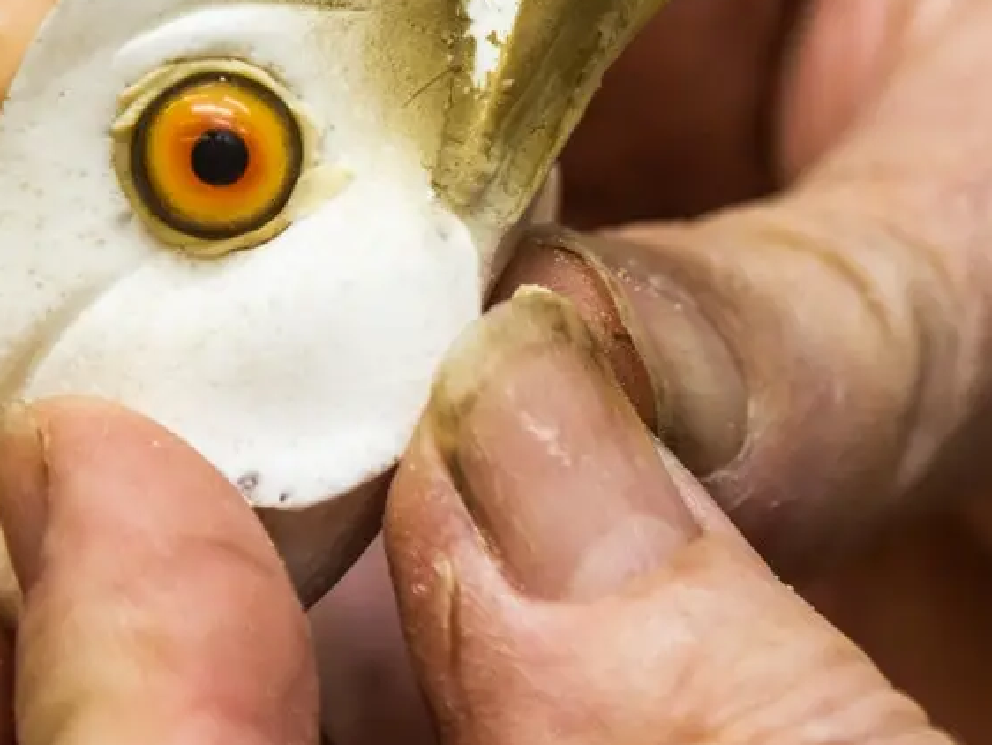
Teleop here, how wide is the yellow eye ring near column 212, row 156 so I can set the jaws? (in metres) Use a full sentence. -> Edge to edge, the yellow eye ring near column 212, row 156 spans 0.011m.
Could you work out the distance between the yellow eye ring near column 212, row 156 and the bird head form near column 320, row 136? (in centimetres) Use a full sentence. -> The yellow eye ring near column 212, row 156 and the bird head form near column 320, row 136 sit about 0.6cm from each other.
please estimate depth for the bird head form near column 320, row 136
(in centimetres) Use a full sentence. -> Seen from the camera, the bird head form near column 320, row 136 lies at a depth of 21.0cm.
